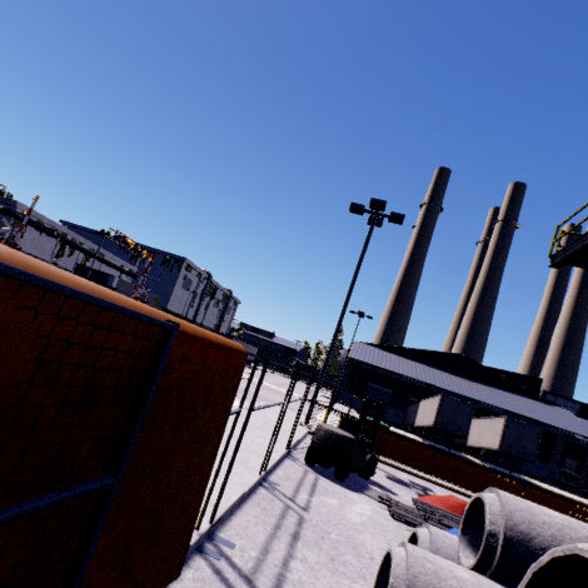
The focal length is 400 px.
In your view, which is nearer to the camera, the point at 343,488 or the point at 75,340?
the point at 75,340

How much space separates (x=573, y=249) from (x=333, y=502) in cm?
902

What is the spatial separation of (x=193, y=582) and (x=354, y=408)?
47.3 meters

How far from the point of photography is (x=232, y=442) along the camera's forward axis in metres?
9.24

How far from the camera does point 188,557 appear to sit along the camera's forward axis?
4068 mm

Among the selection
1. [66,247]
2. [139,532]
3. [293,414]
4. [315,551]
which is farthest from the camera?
[66,247]

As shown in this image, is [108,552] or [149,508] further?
[149,508]

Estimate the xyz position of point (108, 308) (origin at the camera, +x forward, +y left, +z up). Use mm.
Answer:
(1224, 592, -50)

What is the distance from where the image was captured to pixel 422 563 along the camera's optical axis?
389 centimetres

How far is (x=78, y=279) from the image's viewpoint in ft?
3.93

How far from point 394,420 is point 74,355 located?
50.8 m

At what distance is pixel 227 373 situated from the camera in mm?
2992

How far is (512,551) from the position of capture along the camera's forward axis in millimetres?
4070

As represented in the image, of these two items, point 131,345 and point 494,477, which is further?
point 494,477

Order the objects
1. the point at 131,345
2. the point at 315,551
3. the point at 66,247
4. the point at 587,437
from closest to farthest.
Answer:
the point at 131,345 → the point at 315,551 → the point at 587,437 → the point at 66,247

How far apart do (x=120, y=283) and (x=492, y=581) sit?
68.1m

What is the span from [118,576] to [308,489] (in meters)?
6.86

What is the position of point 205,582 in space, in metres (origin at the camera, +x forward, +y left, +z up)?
(3.76, 0.88, -2.87)

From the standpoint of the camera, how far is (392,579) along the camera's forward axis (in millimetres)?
3780

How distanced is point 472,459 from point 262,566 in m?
35.6

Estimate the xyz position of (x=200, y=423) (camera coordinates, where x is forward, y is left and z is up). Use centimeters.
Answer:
(268, 65, -91)

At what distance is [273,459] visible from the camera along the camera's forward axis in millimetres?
9054

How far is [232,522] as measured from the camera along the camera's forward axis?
532 cm
